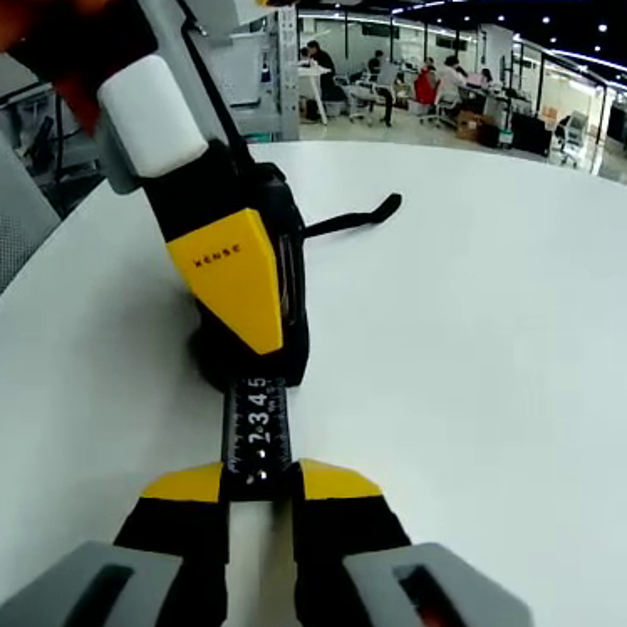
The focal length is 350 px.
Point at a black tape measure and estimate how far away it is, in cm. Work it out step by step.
Pixel: (257, 458)
Edge pixels: (223, 439), (289, 439)
Size in the image = 289 - 223 = 66 px
Real size ≈ 2.3 cm
Distance from the camera = focal length × real size / size in the image = 350 × 2.3 / 66 = 12.2 cm
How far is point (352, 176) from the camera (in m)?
0.380
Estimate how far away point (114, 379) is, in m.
0.165
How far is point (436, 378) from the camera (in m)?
0.158
